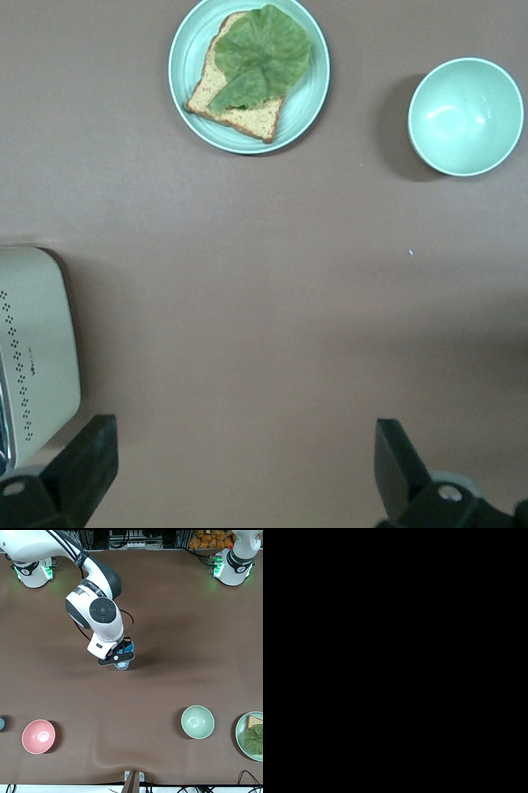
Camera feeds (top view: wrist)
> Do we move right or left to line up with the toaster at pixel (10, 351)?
left
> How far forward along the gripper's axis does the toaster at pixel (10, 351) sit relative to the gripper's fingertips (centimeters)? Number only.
29
